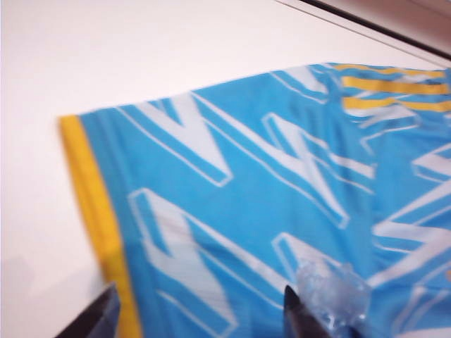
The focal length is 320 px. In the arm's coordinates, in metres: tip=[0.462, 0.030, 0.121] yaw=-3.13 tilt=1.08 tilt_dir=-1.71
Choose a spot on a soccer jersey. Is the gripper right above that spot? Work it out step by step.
Soccer jersey: pixel (95, 210)
Going straight down, the gripper lands at: (162, 327)
Error right in the picture ≈ -0.046 m
Error up in the picture ≈ 0.058 m
Picture right, in the arm's axes = (cos(yaw), sin(yaw)) = (cos(-3.13), sin(-3.13)) = (-1.000, -0.012)
Picture up, in the arm's axes = (-sin(yaw), cos(yaw)) = (0.012, -1.000)
Move = error right × picture right + error up × picture up = -0.046 × (-1.000, -0.012) + 0.058 × (0.012, -1.000) = (0.047, -0.057) m
New position = tip + move = (0.462, 0.030) + (0.047, -0.057) = (0.509, -0.027) m
Distance to move = √(0.047² + (-0.057)²) = 0.074 m
Lined up (within 0.02 m)? 0.074 ≥ 0.02, so no
